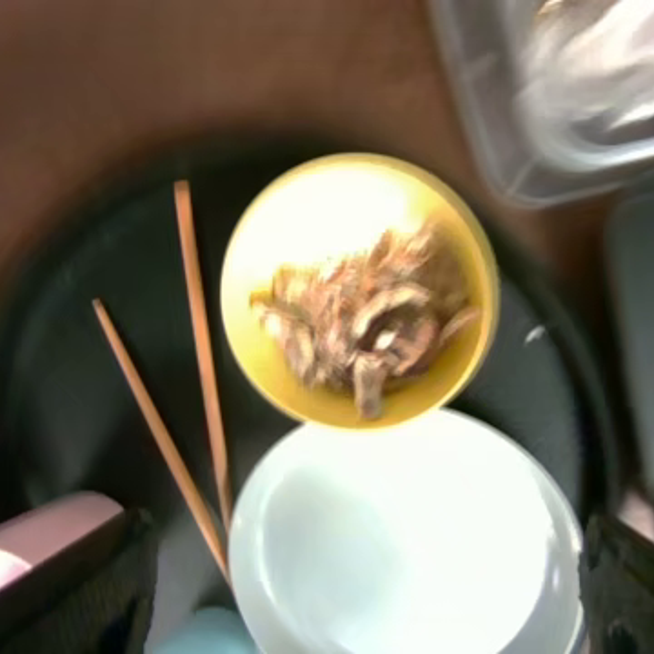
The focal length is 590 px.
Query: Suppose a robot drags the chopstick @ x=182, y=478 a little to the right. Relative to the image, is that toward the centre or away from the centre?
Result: toward the centre
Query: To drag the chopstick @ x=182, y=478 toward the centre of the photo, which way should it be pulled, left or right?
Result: right
